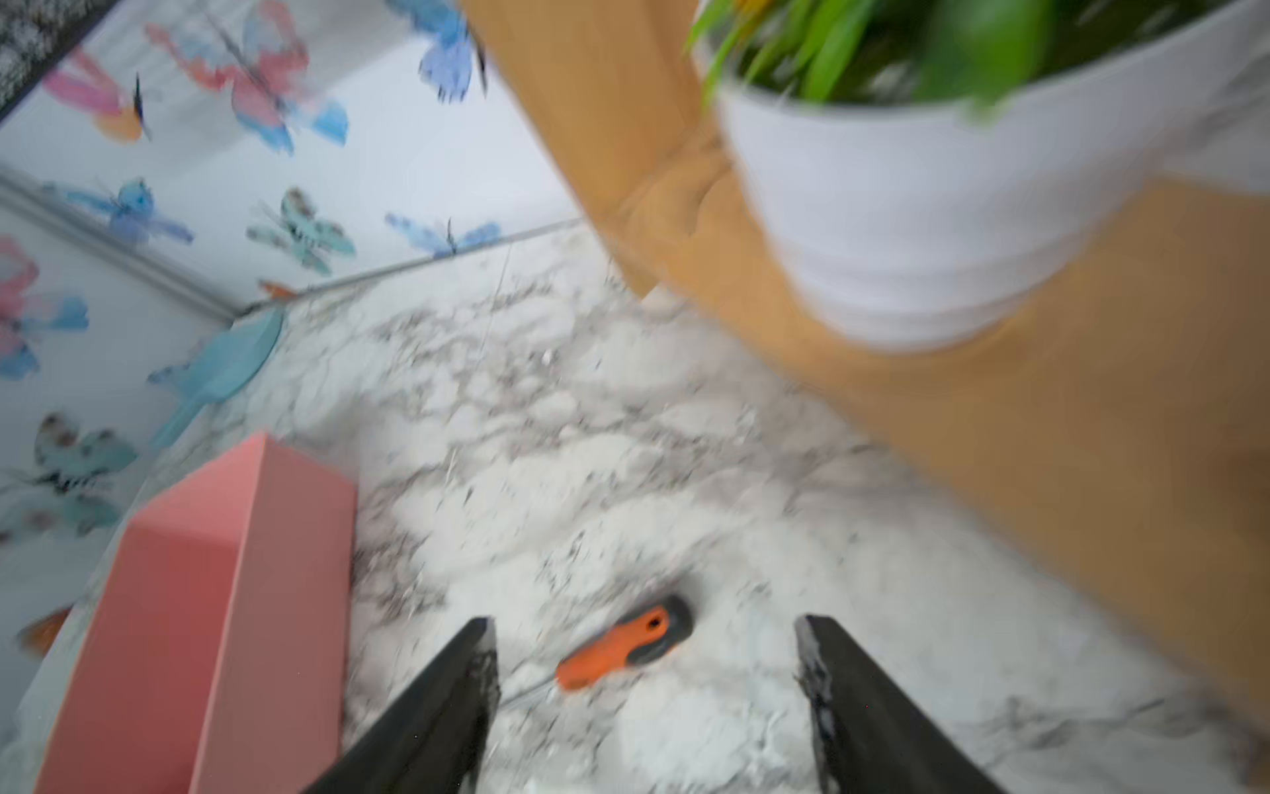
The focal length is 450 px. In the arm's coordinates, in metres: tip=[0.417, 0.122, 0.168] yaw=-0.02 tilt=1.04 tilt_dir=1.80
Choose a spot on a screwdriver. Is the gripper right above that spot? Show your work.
Screwdriver: at (655, 626)
Going straight down, the gripper lands at: (759, 665)
Offset right in the image ≈ -0.046 m
Offset up in the image ≈ 0.015 m
Image right, in the arm's axes = (cos(yaw), sin(yaw)) = (cos(-0.02), sin(-0.02)) = (1.000, -0.020)
Image up, in the arm's axes = (-sin(yaw), cos(yaw)) = (0.020, 1.000)
Move = offset right × image right + offset up × image up = -0.046 × (1.000, -0.020) + 0.015 × (0.020, 1.000) = (-0.046, 0.016) m
Goal = tip + move = (0.417, 0.122) + (-0.046, 0.016) = (0.371, 0.138) m
Length of the move = √((-0.046)² + 0.016²) = 0.049 m
Lined up (within 0.02 m)? 0.049 ≥ 0.02, so no
